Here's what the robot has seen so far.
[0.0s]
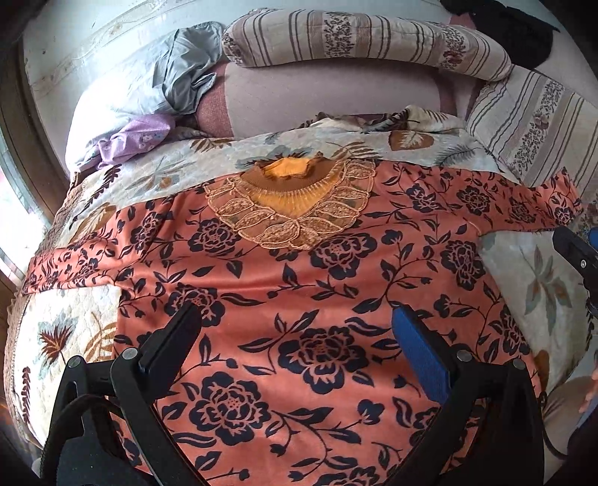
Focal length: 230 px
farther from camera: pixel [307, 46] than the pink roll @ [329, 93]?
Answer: No
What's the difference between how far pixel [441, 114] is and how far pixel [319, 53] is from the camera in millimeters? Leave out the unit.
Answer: 94
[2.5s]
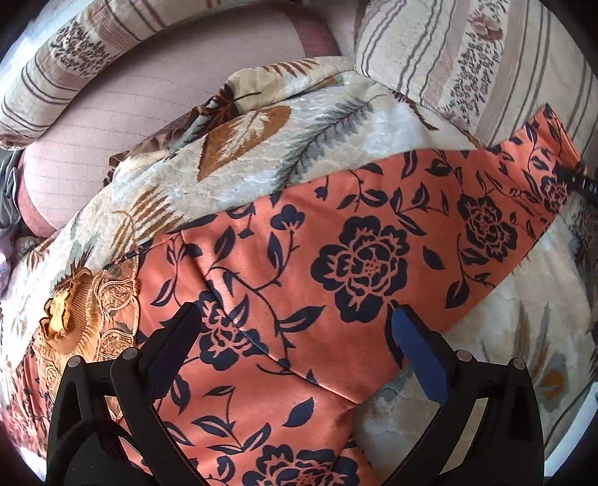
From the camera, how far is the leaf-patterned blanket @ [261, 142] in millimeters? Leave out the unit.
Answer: 270
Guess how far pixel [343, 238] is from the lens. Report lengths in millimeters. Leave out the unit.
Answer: 174
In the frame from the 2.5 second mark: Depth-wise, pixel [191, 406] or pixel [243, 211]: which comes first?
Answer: pixel [191, 406]
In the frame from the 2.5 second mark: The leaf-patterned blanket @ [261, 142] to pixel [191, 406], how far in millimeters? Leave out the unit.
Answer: 286
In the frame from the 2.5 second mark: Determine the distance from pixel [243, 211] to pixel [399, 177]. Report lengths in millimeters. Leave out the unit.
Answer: 142
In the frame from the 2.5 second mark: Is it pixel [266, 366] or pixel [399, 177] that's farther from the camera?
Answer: pixel [399, 177]
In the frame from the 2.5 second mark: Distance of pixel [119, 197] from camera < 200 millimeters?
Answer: No
